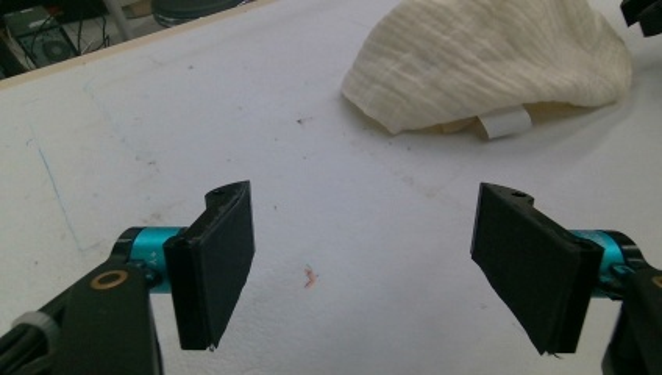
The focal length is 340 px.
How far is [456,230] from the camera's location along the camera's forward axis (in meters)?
0.20

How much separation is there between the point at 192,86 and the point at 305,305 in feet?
0.80

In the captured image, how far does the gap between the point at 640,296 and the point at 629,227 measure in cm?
17.5

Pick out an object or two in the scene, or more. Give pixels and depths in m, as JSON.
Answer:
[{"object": "white label", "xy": [503, 122], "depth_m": 0.245}, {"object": "cloth", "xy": [484, 63], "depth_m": 0.236}]

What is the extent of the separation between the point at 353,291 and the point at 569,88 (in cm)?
21.8

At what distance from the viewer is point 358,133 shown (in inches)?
10.26

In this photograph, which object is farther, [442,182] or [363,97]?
[363,97]

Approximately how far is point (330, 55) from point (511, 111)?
0.19m

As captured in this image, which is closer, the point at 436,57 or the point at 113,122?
the point at 436,57

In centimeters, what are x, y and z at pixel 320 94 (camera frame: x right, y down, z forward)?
(-0.9, -8.2, 30.0)

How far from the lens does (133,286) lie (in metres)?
0.06

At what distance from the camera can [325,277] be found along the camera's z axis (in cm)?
18.0

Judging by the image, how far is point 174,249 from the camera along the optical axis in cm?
6.9

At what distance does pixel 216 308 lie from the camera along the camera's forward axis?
0.08 meters

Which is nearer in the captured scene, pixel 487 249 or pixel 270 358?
pixel 487 249

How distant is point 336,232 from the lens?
199 millimetres

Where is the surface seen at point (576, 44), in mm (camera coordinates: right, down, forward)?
(194, -113, 265)

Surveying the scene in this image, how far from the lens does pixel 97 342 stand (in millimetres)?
51
